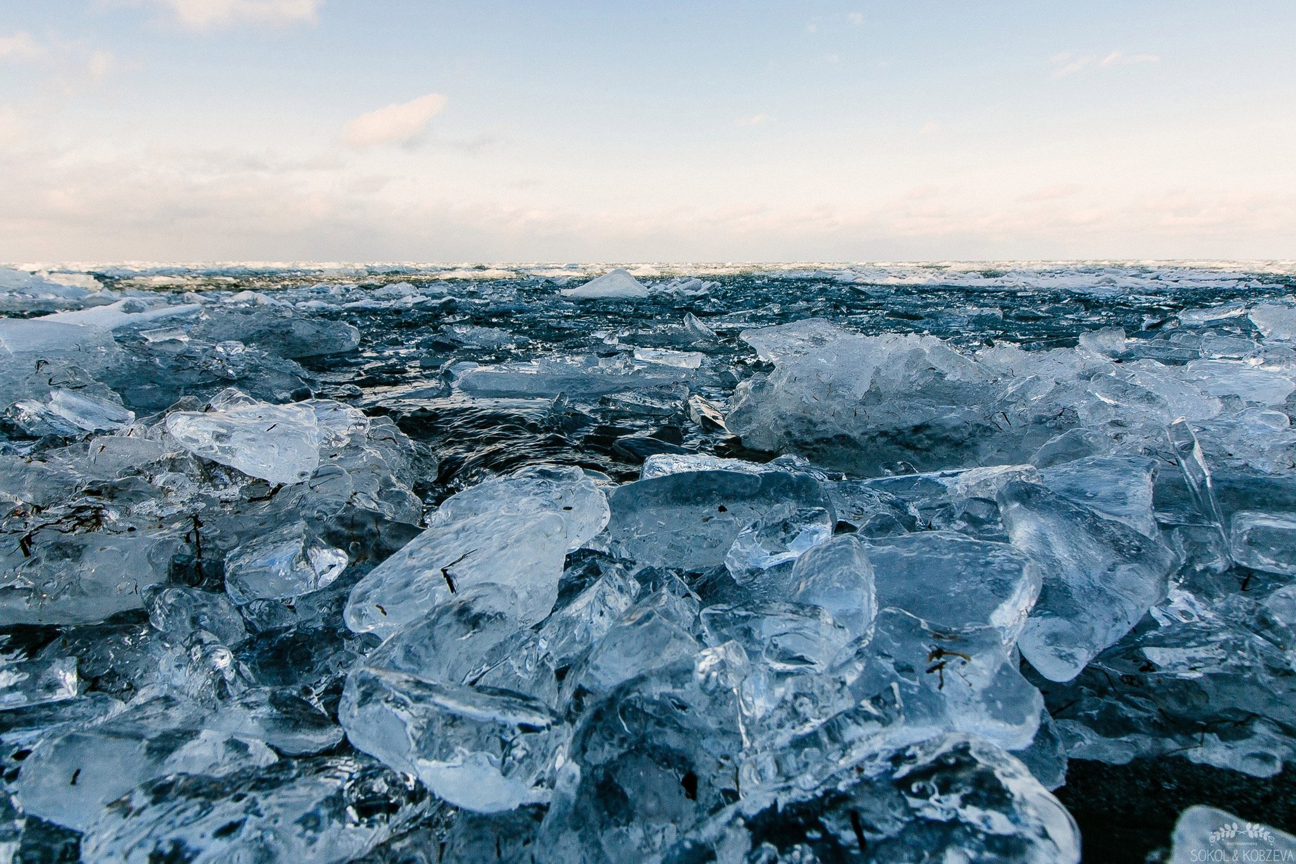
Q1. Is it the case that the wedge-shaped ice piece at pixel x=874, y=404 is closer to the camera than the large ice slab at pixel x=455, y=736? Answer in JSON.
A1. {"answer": false}

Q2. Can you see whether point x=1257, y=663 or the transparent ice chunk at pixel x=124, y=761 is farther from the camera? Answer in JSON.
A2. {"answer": "point x=1257, y=663"}

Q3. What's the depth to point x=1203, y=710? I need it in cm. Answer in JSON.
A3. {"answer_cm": 72.8}

